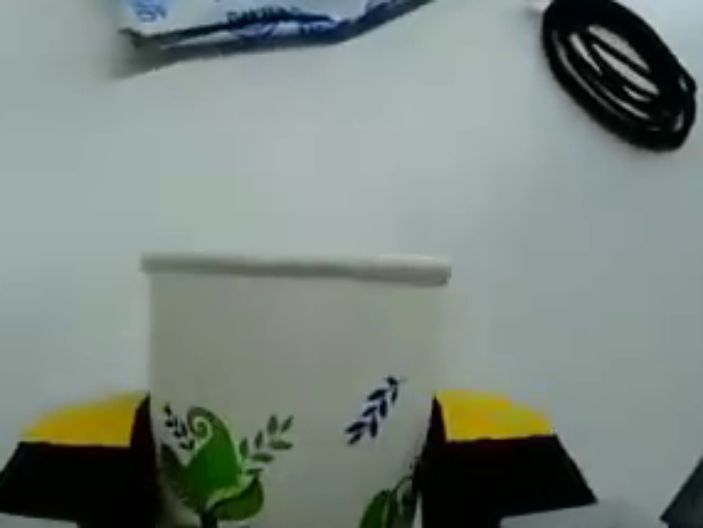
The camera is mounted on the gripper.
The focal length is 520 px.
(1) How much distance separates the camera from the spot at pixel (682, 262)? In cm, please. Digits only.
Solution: 21.9
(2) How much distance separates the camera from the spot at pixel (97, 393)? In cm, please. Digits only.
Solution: 14.5
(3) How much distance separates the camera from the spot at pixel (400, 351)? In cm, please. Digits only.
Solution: 8.4
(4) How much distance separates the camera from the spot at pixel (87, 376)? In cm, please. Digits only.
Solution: 14.6
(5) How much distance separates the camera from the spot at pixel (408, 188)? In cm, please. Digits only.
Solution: 19.7
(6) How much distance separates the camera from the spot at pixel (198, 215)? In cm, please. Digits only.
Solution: 17.4
